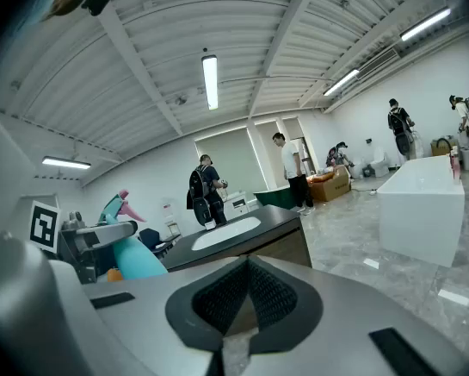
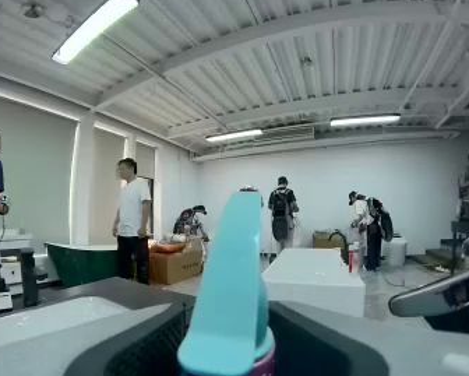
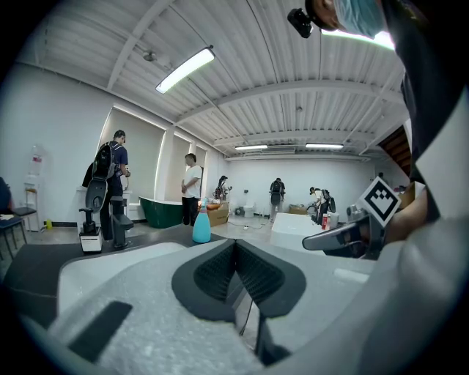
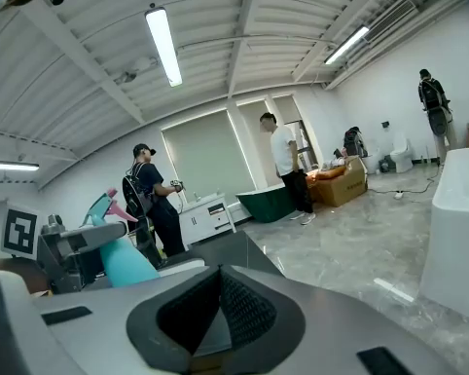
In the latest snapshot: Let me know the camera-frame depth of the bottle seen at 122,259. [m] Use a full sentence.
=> The bottle seen at 122,259 has a depth from the camera of 0.17 m.
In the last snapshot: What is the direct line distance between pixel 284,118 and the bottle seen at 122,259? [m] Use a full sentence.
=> The estimated distance from the bottle seen at 122,259 to pixel 284,118 is 4.16 m.
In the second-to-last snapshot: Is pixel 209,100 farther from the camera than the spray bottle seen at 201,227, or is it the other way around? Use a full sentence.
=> Of the pair pixel 209,100 and the spray bottle seen at 201,227, the one farther out is pixel 209,100.
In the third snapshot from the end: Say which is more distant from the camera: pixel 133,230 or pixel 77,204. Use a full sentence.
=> Of pixel 133,230 and pixel 77,204, the camera is farther from pixel 77,204.
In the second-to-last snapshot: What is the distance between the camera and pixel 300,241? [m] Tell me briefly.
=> The camera's distance to pixel 300,241 comes out to 1.14 m.
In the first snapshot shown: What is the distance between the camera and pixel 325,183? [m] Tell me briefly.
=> Looking through the camera, pixel 325,183 is about 2.45 m away.
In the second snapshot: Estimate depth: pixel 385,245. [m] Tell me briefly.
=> The picture puts pixel 385,245 at a depth of 3.49 m.
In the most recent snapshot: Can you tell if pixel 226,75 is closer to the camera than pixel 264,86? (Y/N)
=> Y.
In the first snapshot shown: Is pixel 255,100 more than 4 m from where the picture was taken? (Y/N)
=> N.
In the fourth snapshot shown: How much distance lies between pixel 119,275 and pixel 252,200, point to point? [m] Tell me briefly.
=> The distance from pixel 119,275 to pixel 252,200 is 2.60 m.
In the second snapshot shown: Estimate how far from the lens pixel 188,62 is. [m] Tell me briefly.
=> The depth at pixel 188,62 is 2.22 m.
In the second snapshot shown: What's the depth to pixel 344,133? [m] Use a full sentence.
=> From where the picture was taken, pixel 344,133 is about 4.52 m away.
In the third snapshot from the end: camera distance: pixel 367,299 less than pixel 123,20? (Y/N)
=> N.
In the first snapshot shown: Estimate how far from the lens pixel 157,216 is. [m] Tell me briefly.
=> Along the camera's viewing axis, pixel 157,216 is 3.30 m out.
